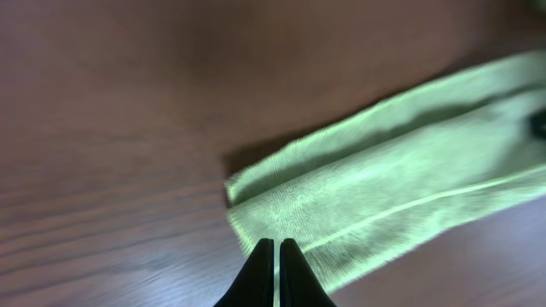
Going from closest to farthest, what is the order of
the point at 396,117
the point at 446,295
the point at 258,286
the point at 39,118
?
the point at 258,286 < the point at 39,118 < the point at 396,117 < the point at 446,295

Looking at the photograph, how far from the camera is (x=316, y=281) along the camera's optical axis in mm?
65

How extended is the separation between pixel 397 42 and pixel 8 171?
30.9 centimetres

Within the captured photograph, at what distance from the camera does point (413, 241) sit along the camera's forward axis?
0.243m

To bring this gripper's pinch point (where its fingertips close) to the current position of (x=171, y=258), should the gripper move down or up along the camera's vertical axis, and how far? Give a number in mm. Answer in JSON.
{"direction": "down", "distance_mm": 44}

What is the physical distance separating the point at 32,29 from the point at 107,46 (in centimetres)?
4.5

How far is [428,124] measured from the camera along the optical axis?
24.1 centimetres

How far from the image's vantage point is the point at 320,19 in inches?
8.84

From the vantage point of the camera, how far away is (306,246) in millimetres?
215

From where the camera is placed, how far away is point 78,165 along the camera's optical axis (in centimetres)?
19.0

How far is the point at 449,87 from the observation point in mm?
246

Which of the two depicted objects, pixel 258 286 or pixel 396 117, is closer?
pixel 258 286

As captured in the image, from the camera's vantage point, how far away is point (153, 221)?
201 millimetres

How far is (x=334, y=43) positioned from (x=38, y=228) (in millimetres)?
256

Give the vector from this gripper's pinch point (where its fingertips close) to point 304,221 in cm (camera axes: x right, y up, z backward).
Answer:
(2.3, -1.8, -11.9)

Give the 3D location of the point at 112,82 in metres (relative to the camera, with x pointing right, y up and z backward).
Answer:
(-0.114, 0.051, -0.193)

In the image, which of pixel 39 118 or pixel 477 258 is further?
pixel 477 258

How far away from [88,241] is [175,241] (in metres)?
0.058

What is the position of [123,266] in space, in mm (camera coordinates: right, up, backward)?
(-109, -81, -197)

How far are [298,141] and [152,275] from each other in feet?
0.487

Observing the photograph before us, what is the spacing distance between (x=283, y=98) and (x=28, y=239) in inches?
8.00

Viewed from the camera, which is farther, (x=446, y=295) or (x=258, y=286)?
(x=446, y=295)

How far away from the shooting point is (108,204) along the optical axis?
19.4 centimetres

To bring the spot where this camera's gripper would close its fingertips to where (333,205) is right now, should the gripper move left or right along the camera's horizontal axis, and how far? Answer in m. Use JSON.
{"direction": "right", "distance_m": 0.047}

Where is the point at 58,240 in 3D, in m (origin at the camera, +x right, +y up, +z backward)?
(-0.149, -0.059, -0.188)

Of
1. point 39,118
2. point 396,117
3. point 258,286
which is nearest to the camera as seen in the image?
point 258,286

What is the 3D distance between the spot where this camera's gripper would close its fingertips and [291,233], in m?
0.121
